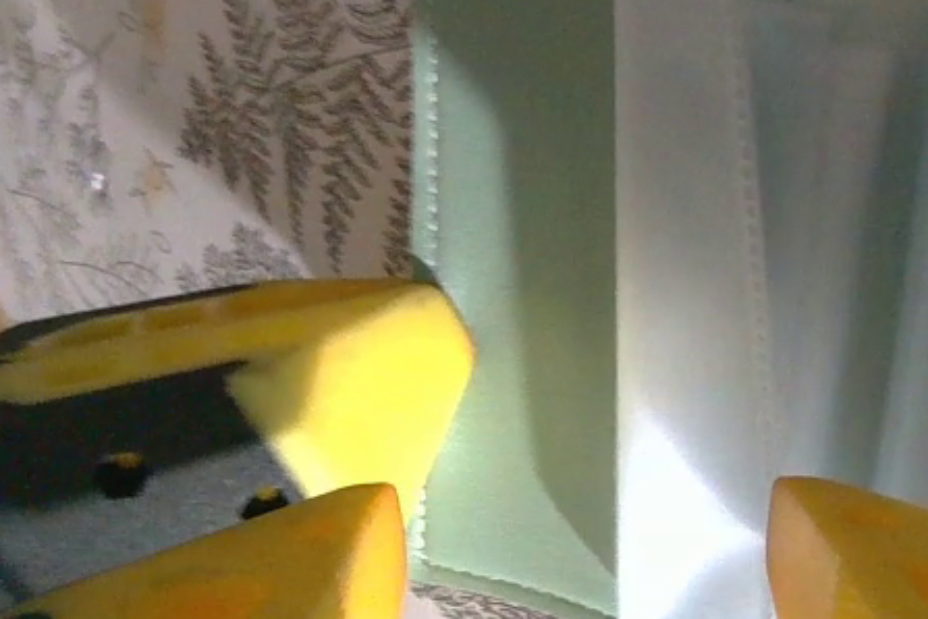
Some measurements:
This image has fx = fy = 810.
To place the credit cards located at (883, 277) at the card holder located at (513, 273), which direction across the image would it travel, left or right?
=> left
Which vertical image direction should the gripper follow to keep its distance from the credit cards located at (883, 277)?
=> down
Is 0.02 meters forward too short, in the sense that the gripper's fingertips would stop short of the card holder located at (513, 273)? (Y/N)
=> Y
